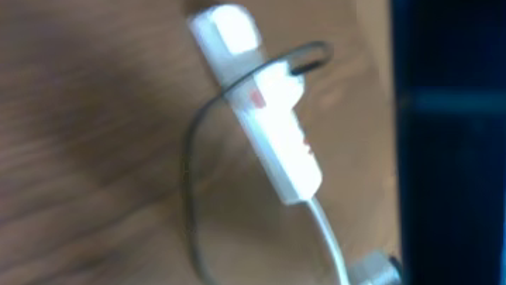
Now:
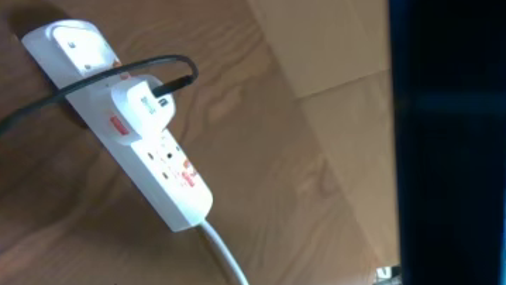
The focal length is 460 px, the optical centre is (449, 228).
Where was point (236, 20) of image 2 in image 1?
[345, 23]
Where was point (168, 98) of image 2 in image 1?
[301, 78]
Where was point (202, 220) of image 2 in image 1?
[309, 198]
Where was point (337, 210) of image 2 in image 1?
hidden
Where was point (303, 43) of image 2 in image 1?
hidden
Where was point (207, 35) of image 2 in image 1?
[323, 34]
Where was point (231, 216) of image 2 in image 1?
[330, 199]
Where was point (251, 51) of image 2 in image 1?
[355, 52]
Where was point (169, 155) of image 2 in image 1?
[291, 132]
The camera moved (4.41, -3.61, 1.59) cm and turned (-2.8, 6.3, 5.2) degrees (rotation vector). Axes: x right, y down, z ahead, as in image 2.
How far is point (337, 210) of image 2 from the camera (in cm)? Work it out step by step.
Match in image 1: hidden, so can't triangulate
Estimated depth ≈ 90.9 cm
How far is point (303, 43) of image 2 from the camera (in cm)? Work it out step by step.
Match in image 1: hidden, so can't triangulate
Estimated depth ≈ 79.8 cm
